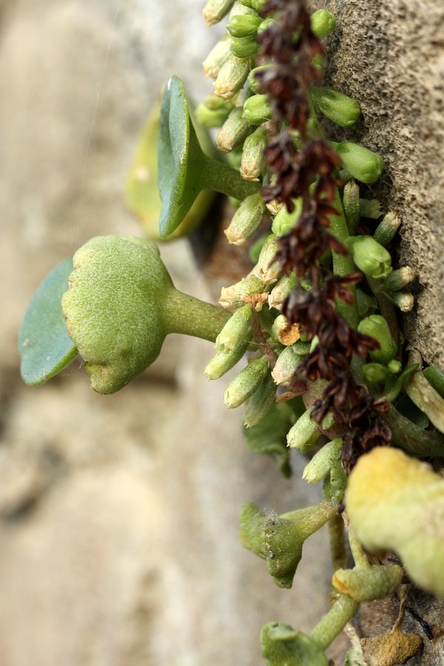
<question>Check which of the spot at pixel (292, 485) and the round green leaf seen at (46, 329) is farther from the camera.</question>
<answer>the spot at pixel (292, 485)</answer>
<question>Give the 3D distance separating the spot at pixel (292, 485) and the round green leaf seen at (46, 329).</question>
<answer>7.0cm</answer>
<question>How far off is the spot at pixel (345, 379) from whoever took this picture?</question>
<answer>15.1cm</answer>
